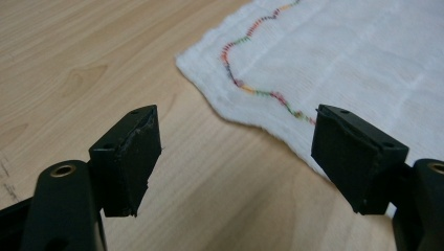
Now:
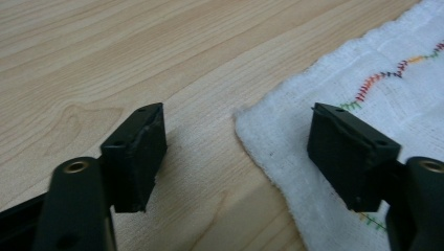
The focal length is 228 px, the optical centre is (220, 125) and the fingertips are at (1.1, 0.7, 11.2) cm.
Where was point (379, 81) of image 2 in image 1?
[261, 22]
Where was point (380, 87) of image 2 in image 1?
[262, 26]
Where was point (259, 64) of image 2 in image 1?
[187, 28]
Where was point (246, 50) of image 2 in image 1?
[179, 22]
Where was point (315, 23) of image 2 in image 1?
out of view
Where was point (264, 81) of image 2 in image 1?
[192, 36]
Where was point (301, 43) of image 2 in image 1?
[215, 11]
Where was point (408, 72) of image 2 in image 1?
[280, 15]
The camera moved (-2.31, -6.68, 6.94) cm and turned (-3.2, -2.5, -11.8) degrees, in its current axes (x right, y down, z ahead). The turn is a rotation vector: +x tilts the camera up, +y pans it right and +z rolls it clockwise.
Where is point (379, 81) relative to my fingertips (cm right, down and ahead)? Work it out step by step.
Match in image 1: (261, 22)
Lens distortion: small
Corrected for the turn = (261, 22) rotated by (3.2, 2.5, 11.8) degrees = (295, 17)
Parallax in x = 295 − 379 = -84 px
Pixels from centre = 295 − 220 = 75 px
Depth = (focal length × move right − pixels from centre × move ahead) ÷ parallax = (228 × (-2.31) − 75 × 6.94) ÷ (-84) = (-526.68 − 520.5) ÷ (-84) = -1047.18 ÷ (-84) = 12.5 cm
Right of the camera = (x − centre x) × depth ÷ focal length = (379 − 220) × 12.5 ÷ 228 = 8.7 cm
Down from the camera = (y − centre y) × depth ÷ focal length = (81 − 125) × 12.5 ÷ 228 = -2.4 cm
From the fingertips = (right, down, depth) − fingertips = (8.7, -2.4, 12.5) − (1.1, 0.7, 11.2) = (7.6, -3.1, 1.3) cm
Between the fingers? no
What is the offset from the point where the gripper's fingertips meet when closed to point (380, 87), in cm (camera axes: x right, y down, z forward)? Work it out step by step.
Match in image 1: (262, 26)
Lens distortion: small
Corrected for the turn = (262, 26) rotated by (3.2, 2.5, 11.8) degrees = (295, 22)
Parallax in x = 295 − 380 = -85 px
Pixels from centre = 295 − 220 = 75 px
Depth = (focal length × move right − pixels from centre × move ahead) ÷ parallax = (228 × (-2.31) − 75 × 6.94) ÷ (-85) = (-526.68 − 520.5) ÷ (-85) = -1047.18 ÷ (-85) = 12.3 cm
Right of the camera = (x − centre x) × depth ÷ focal length = (380 − 220) × 12.3 ÷ 228 = 8.6 cm
Down from the camera = (y − centre y) × depth ÷ focal length = (87 − 125) × 12.3 ÷ 228 = -2.1 cm
From the fingertips = (right, down, depth) − fingertips = (8.6, -2.1, 12.3) − (1.1, 0.7, 11.2) = (7.5, -2.8, 1.1) cm
Between the fingers? no
